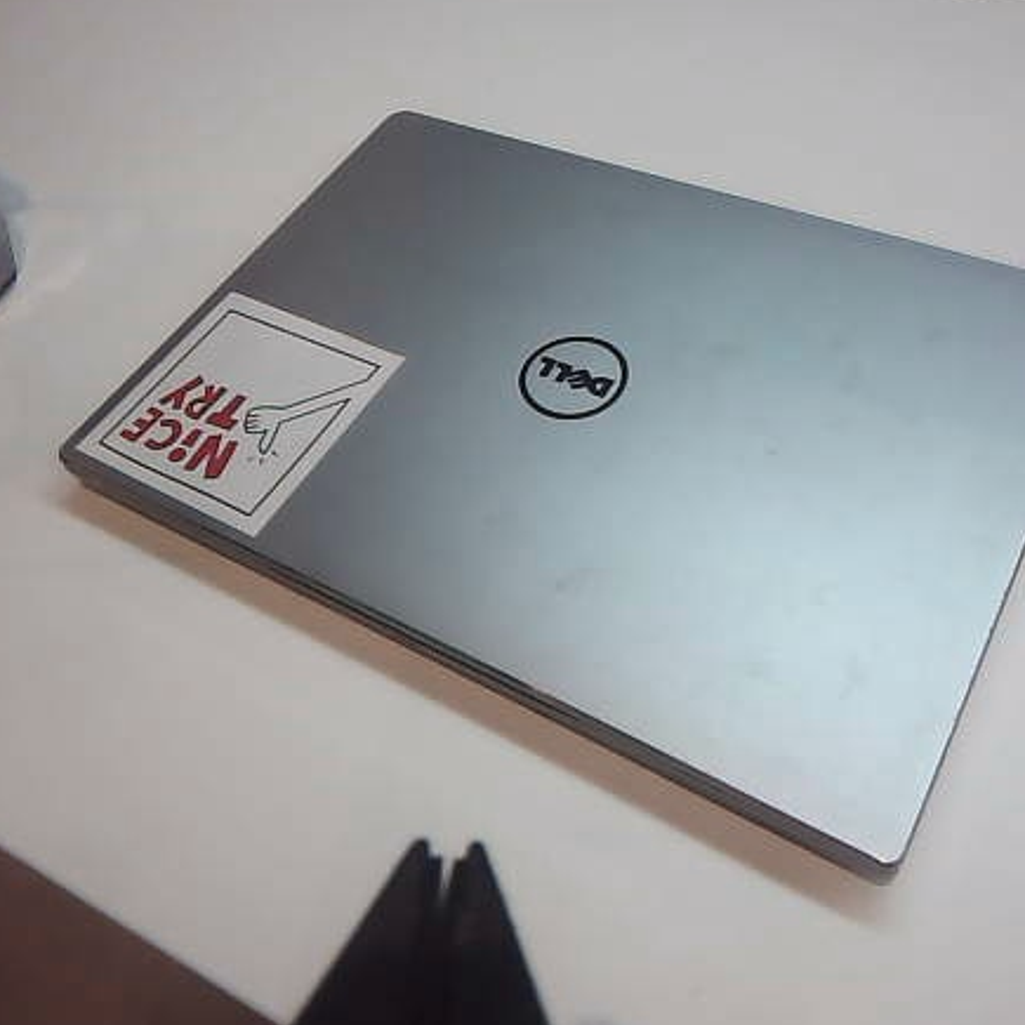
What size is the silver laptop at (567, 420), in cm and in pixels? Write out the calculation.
Real span ≈ 32.0 cm
Opposite edges: (223, 285), (1004, 591)
Span in the image = sqrt((1004 - 223)^2 + (591 - 285)^2) = 839 px
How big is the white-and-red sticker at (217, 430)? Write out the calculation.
Real span ≈ 8.9 cm
Opposite edges: (165, 493), (310, 322)
Span in the image = sqrt((310 - 165)^2 + (493 - 322)^2) = 224 px
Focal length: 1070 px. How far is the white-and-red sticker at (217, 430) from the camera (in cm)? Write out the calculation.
Distance = focal length * real span / span in the image = 1070 * 8.9 / 224 = 42.5 cm
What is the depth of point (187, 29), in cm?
62.0
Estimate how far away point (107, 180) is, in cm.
54.1
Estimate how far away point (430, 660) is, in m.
0.35
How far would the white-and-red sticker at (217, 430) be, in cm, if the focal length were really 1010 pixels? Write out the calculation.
Distance = focal length * real span / span in the image = 1010 * 8.9 / 224 = 40.1 cm
